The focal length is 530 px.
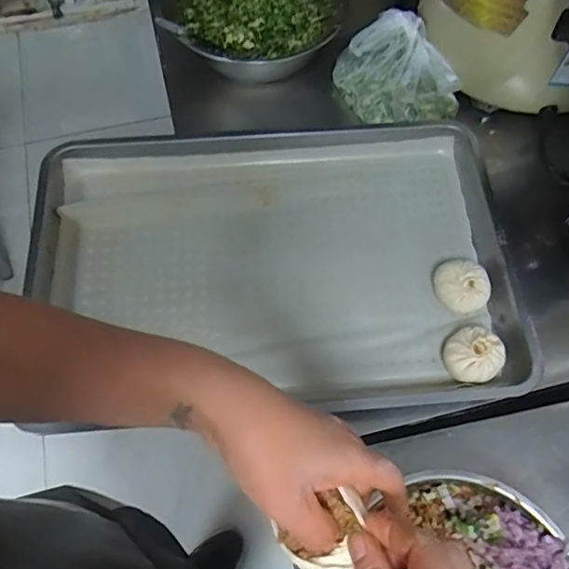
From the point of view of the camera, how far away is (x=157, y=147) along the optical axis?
2.445 ft

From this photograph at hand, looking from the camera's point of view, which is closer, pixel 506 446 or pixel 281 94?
pixel 506 446

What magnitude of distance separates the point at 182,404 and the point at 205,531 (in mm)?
1097

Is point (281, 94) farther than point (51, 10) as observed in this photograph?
No

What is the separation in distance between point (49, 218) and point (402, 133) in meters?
0.50

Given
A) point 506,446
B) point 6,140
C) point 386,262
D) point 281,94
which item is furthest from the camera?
point 6,140

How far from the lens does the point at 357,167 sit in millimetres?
767

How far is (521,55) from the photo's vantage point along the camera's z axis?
0.75 meters

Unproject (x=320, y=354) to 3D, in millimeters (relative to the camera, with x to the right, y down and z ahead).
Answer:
(44, 84, 641)

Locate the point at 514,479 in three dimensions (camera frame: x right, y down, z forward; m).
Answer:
(0.256, 0.217, 0.586)

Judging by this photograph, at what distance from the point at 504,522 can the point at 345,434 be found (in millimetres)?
275

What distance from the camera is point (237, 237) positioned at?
0.71m

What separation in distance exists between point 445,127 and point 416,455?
45.9cm

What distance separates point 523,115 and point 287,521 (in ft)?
2.35

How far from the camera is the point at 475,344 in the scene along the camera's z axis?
0.60m

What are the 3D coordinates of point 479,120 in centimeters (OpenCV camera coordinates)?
(30.0, -25.2, 81.5)

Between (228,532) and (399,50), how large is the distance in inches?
42.81

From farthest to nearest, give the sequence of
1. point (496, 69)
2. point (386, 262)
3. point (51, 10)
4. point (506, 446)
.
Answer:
point (51, 10), point (496, 69), point (386, 262), point (506, 446)

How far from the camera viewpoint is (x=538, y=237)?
2.469 feet

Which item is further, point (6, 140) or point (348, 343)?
point (6, 140)

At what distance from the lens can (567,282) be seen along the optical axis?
0.71 m

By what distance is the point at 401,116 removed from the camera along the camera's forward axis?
0.77 m

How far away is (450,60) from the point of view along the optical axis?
80.5cm
